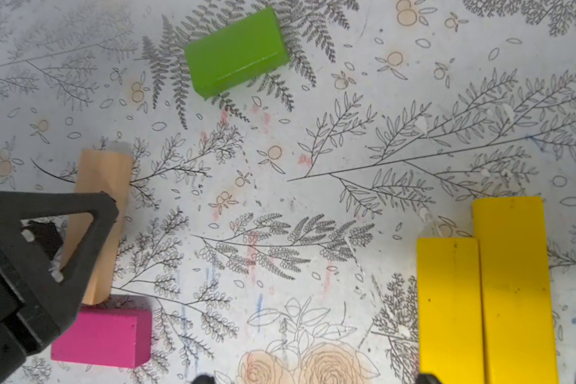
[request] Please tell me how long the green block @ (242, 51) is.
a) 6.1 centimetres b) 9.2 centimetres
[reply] a) 6.1 centimetres
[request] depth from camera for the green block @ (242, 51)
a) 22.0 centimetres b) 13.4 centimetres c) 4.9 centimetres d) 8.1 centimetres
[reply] a) 22.0 centimetres
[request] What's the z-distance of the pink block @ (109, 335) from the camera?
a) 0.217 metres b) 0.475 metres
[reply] a) 0.217 metres
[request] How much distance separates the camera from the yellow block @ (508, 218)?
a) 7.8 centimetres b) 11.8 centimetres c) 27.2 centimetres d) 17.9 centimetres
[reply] d) 17.9 centimetres
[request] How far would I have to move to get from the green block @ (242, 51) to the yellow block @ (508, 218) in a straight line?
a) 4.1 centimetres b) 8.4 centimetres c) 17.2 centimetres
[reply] c) 17.2 centimetres
